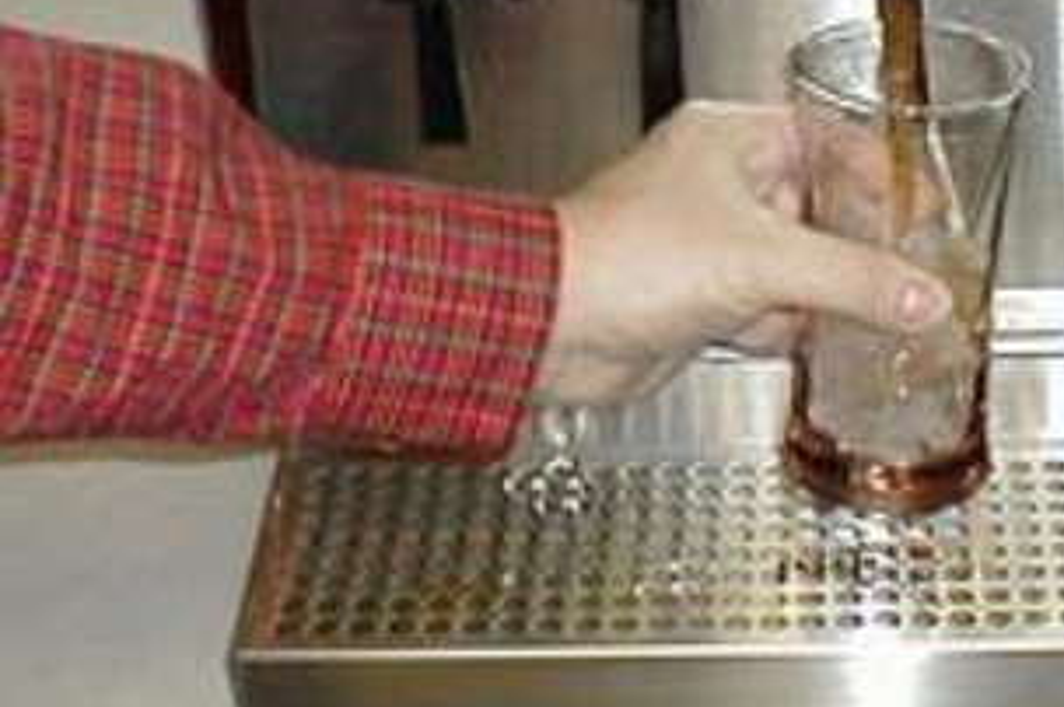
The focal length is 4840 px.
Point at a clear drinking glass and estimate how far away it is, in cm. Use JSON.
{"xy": [925, 218], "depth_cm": 167.7}
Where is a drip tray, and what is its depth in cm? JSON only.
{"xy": [673, 593], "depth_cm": 165.0}
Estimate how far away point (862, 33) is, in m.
1.698
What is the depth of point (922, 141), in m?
1.656
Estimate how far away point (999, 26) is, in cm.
169.9
